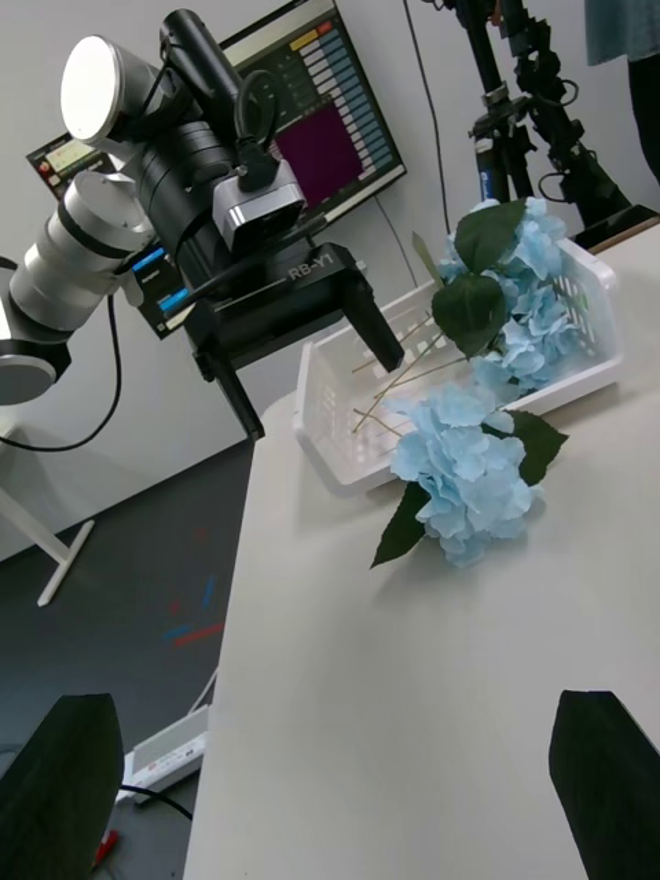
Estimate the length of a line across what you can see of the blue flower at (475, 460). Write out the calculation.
Physical span: about 8.6 cm
Edges: (423, 487), (517, 439)
Span in pixels = sqrt((517 - 423)^2 + (487 - 439)^2) = 106 px
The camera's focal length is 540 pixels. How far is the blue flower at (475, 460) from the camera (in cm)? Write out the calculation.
Distance from the camera = focal length * physical span / span in pixels = 540 * 8.6 / 106 = 43.8 cm
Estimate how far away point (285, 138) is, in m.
1.86
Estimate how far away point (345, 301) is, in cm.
36.0
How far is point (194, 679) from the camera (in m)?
1.71
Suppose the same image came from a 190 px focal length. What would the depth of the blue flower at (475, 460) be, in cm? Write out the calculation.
Distance from the camera = focal length * physical span / span in pixels = 190 * 8.6 / 106 = 15.4 cm
